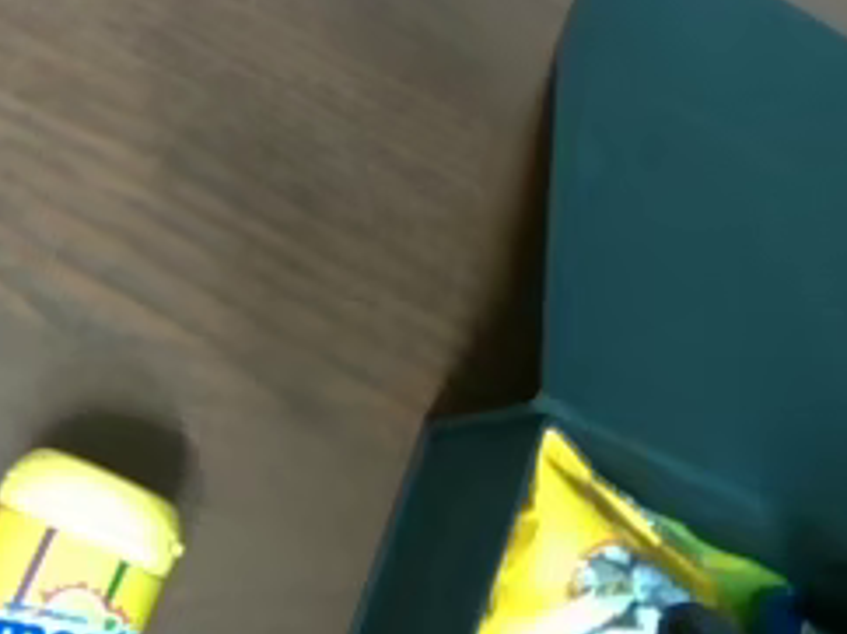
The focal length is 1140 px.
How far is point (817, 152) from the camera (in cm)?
48.6
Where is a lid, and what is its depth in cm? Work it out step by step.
Location: (89, 502)
Opposite edges: (16, 469), (181, 546)
Apparent size = √((181 − 16)² + (546 − 469)²) = 182 px
Actual size ≈ 5.3 cm
Distance = focal length × actual size / apparent size = 1140 × 5.3 / 182 = 33.2 cm
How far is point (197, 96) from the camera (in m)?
0.412
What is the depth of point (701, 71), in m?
0.477
